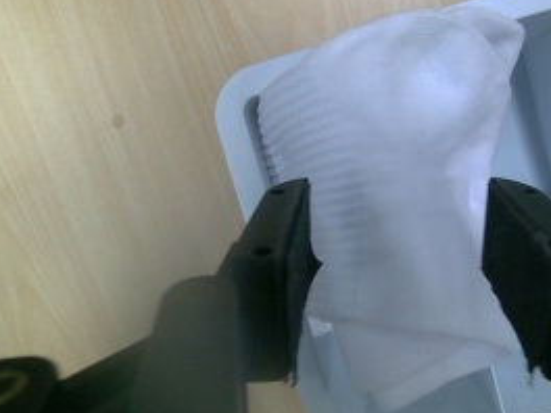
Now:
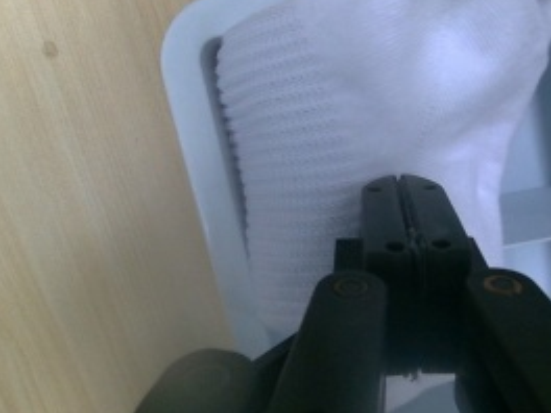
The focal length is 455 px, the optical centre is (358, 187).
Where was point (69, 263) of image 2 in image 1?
[135, 299]
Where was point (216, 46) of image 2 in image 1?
[255, 103]
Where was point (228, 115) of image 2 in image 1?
[270, 153]
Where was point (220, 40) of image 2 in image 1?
[258, 98]
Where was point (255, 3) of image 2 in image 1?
[281, 69]
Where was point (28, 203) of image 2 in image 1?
[101, 249]
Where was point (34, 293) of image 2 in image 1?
[106, 327]
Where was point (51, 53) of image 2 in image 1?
[118, 123]
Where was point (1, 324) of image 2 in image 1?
[79, 357]
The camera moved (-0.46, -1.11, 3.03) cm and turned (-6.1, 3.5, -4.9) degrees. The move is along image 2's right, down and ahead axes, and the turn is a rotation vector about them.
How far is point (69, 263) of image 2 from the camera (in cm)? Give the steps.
In image 1: (135, 299)
Lens distortion: small
Without the rotation = (135, 299) rotated by (6.1, -3.5, 4.9) degrees = (97, 231)
Shift in y = 231 − 263 = -32 px
Pixels from centre = 231 − 187 = 44 px
Depth = (focal length × move down − pixels from centre × move ahead) / shift = (455 × (-1.11) − 44 × 3.03) / (-32) = (-505.05 − 133.32) / (-32) = -638.37 / (-32) = 19.9 cm
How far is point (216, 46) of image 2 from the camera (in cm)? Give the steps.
In image 1: (255, 103)
Lens distortion: small
Without the rotation = (255, 103) rotated by (6.1, -3.5, 4.9) degrees = (232, 40)
Shift in x = 232 − 216 = 16 px
Pixels from centre = 232 − 358 = -126 px
Depth = (focal length × move right − pixels from centre × move ahead) / shift = (455 × (-0.46) − (-126) × 3.03) / 16 = (-209.3 − (-381.78)) / 16 = 172.48 / 16 = 10.8 cm
